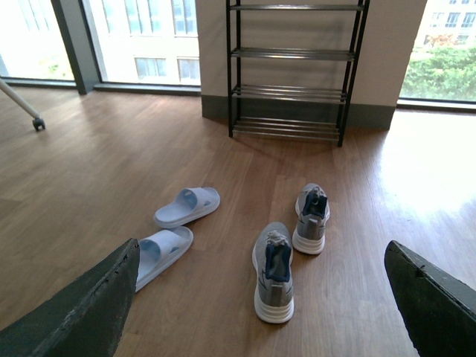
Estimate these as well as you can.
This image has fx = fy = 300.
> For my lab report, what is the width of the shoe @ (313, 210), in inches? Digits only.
3
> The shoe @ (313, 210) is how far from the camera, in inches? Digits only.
29
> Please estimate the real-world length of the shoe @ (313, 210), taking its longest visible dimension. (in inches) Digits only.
7
